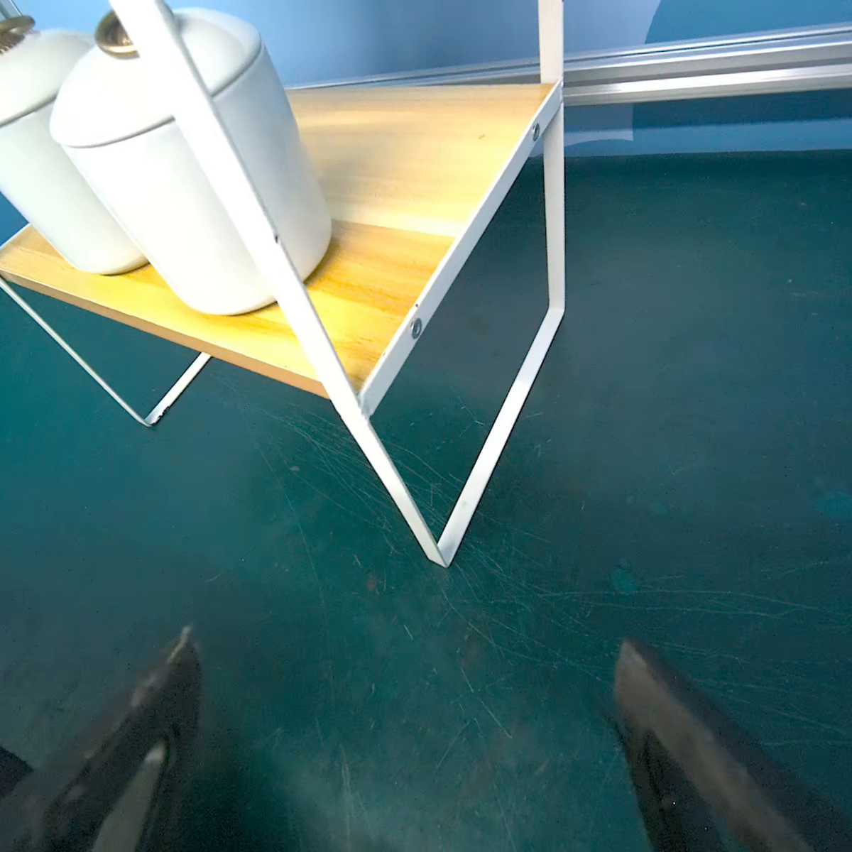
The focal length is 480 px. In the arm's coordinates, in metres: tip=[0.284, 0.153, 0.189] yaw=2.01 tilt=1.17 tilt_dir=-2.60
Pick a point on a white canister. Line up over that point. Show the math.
White canister: at (121, 137)
Going straight down, the gripper lands at: (484, 770)
Offset right in the image ~ -0.074 m
Offset up in the image ~ 0.130 m
Image right, in the arm's axes = (cos(yaw), sin(yaw)) = (cos(2.01), sin(2.01)) = (-0.425, 0.905)
Image up, in the arm's axes = (-sin(yaw), cos(yaw)) = (-0.905, -0.425)
Move = offset right * image right + offset up * image up = -0.074 * (-0.425, 0.905) + 0.130 * (-0.905, -0.425) = (-0.086, -0.122) m
Target = tip + move = (0.284, 0.153) + (-0.086, -0.122) = (0.198, 0.031) m
Distance to move = sqrt((-0.086)**2 + (-0.122)**2) = 0.149 m
Lined up already (within 0.02 m)? 0.149 >= 0.02, so no
